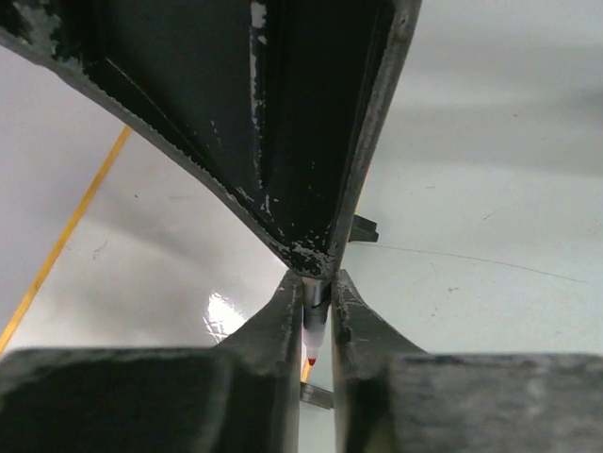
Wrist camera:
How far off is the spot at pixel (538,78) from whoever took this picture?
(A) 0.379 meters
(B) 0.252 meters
(A)
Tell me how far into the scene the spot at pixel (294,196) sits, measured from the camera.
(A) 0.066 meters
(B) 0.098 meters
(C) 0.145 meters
(B)
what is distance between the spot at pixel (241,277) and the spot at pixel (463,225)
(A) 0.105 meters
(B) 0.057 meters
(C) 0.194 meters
(C)
